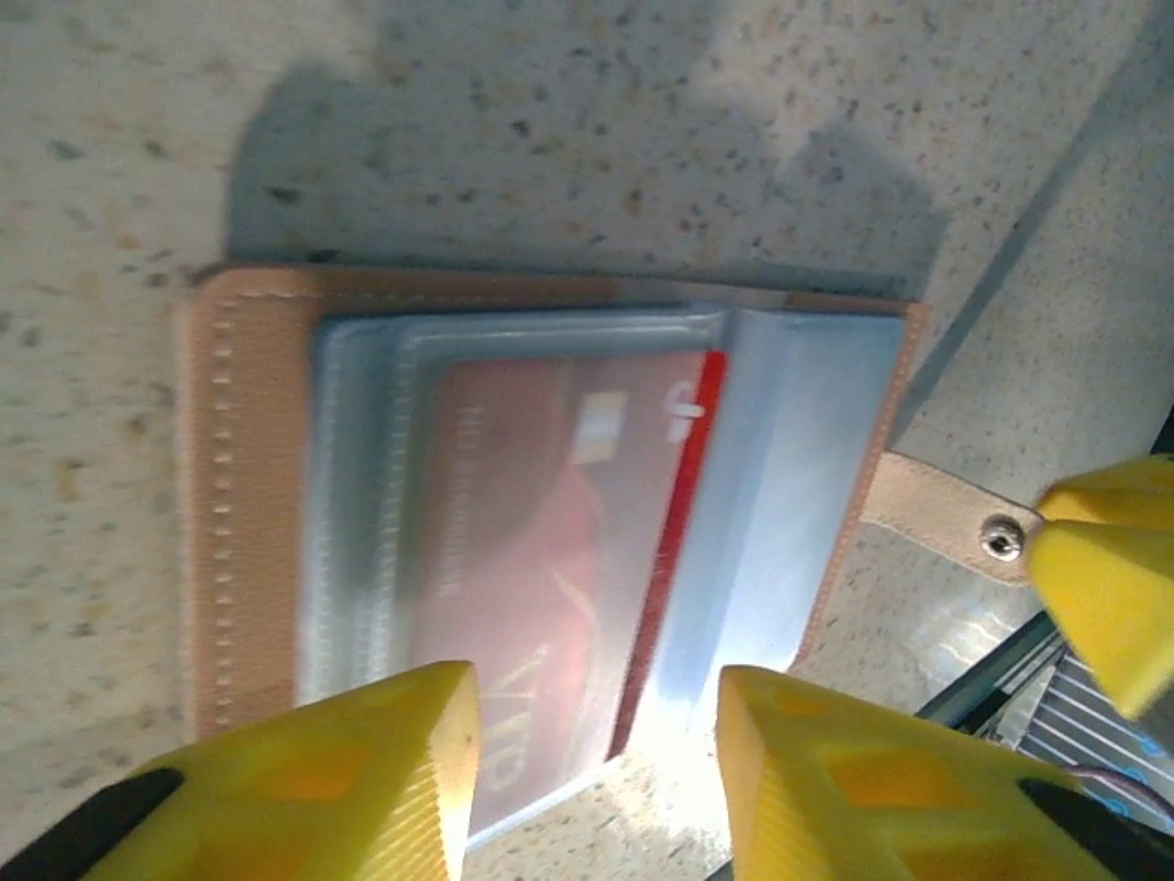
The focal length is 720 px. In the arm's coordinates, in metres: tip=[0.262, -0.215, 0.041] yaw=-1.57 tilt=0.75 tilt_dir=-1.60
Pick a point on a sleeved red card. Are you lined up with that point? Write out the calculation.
Sleeved red card: at (553, 531)
Where the gripper would land if it went straight down: (508, 624)
Gap right in the image ≈ 0.009 m
Gap up in the image ≈ 0.013 m
Image right, in the arm's axes = (cos(yaw), sin(yaw)) = (cos(-1.57), sin(-1.57)) = (0.001, -1.000)
Image up, in the arm's axes = (-sin(yaw), cos(yaw)) = (1.000, 0.001)
Move = gap right × image right + gap up × image up = 0.009 × (0.001, -1.000) + 0.013 × (1.000, 0.001) = (0.013, -0.009) m
Target = tip + move = (0.262, -0.215) + (0.013, -0.009) = (0.275, -0.224) m
Length of the move = √(0.013² + (-0.009)²) = 0.016 m
Lined up (within 0.02 m)? 0.016 < 0.02, so yes
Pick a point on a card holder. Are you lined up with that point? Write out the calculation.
Card holder: at (237, 514)
Where the gripper would land if it went straight down: (508, 624)
Gap right in the image ≈ -0.029 m
Gap up in the image ≈ 0.028 m
Image right, in the arm's axes = (cos(yaw), sin(yaw)) = (cos(-1.57), sin(-1.57)) = (0.001, -1.000)
Image up, in the arm's axes = (-sin(yaw), cos(yaw)) = (1.000, 0.001)
Move = gap right × image right + gap up × image up = -0.029 × (0.001, -1.000) + 0.028 × (1.000, 0.001) = (0.028, 0.029) m
Target = tip + move = (0.262, -0.215) + (0.028, 0.029) = (0.290, -0.186) m
Length of the move = √(0.028² + 0.029²) = 0.040 m
Lined up (within 0.02 m)? 0.040 ≥ 0.02, so no
